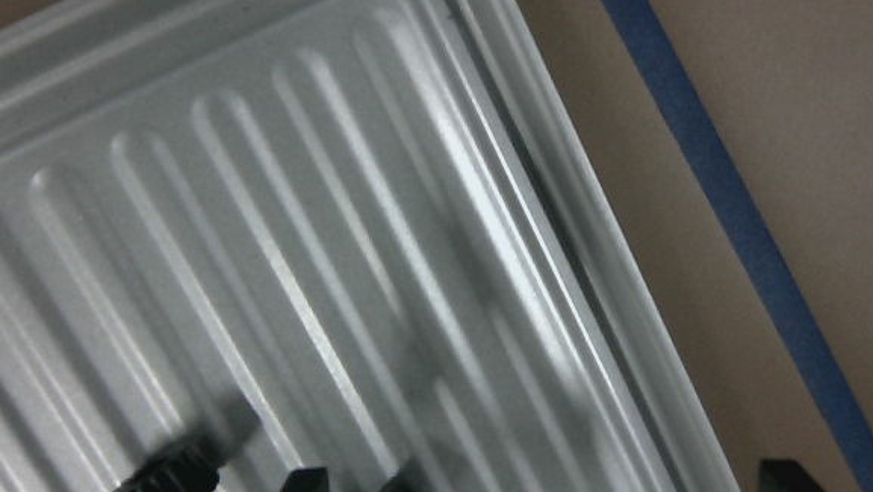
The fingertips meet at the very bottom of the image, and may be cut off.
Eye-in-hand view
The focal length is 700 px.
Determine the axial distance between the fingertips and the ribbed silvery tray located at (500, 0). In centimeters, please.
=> 0.5 cm
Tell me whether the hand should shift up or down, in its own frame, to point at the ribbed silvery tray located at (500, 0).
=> up
